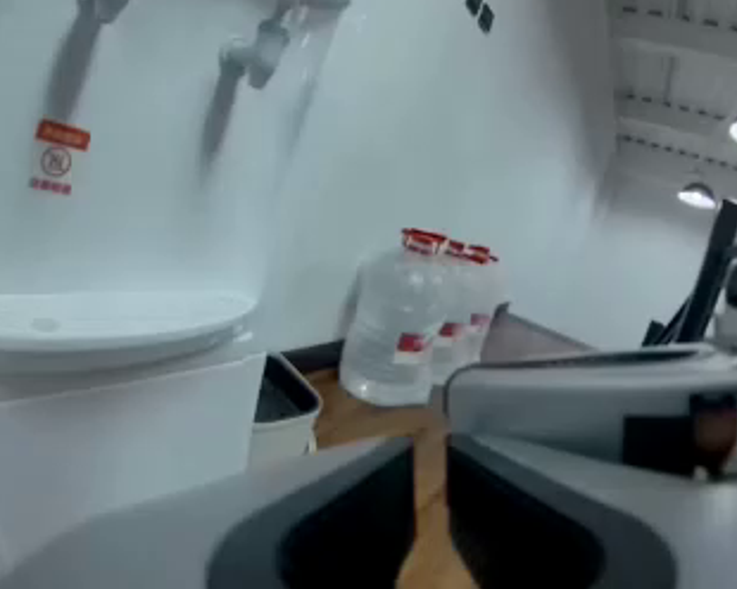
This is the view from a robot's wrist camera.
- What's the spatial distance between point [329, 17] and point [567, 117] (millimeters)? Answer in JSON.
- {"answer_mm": 2426}
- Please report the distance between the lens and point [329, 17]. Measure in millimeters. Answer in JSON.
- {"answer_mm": 256}
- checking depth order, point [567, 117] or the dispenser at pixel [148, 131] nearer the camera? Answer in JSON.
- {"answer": "dispenser at pixel [148, 131]"}
